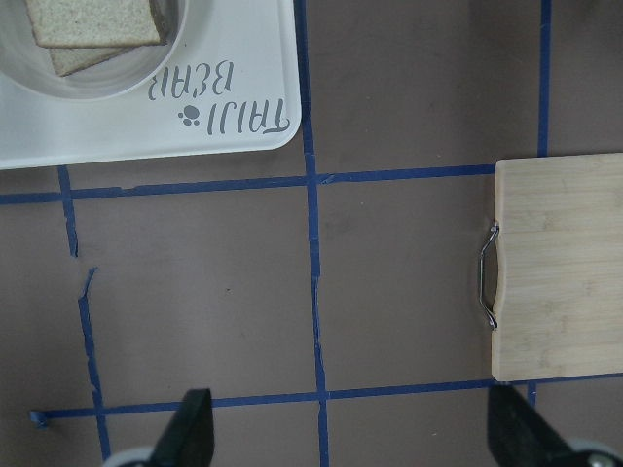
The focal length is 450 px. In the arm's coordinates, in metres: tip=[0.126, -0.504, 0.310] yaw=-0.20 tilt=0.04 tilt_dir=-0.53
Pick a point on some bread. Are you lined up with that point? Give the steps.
Bread: at (63, 23)
Spot straight below the gripper: (314, 251)
Error right in the picture ≈ -0.216 m
Error up in the picture ≈ 0.214 m
Picture right, in the arm's axes = (cos(yaw), sin(yaw)) = (cos(-0.20), sin(-0.20)) = (0.980, -0.199)
Picture up, in the arm's axes = (-sin(yaw), cos(yaw)) = (0.199, 0.980)
Move = error right × picture right + error up × picture up = -0.216 × (0.980, -0.199) + 0.214 × (0.199, 0.980) = (-0.169, 0.253) m
Target = tip + move = (0.126, -0.504) + (-0.169, 0.253) = (-0.043, -0.251) m
Distance to move = √((-0.169)² + 0.253²) = 0.304 m
Lined up (within 0.02 m)? 0.304 ≥ 0.02, so no
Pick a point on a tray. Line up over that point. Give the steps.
Tray: at (224, 96)
Spot straight below the gripper: (314, 251)
Error right in the picture ≈ -0.085 m
Error up in the picture ≈ 0.156 m
Picture right, in the arm's axes = (cos(yaw), sin(yaw)) = (cos(-0.20), sin(-0.20)) = (0.980, -0.199)
Picture up, in the arm's axes = (-sin(yaw), cos(yaw)) = (0.199, 0.980)
Move = error right × picture right + error up × picture up = -0.085 × (0.980, -0.199) + 0.156 × (0.199, 0.980) = (-0.052, 0.170) m
Target = tip + move = (0.126, -0.504) + (-0.052, 0.170) = (0.074, -0.334) m
Distance to move = √((-0.052)² + 0.170²) = 0.178 m
Lined up to begin with (within 0.02 m)? 0.178 ≥ 0.02, so no
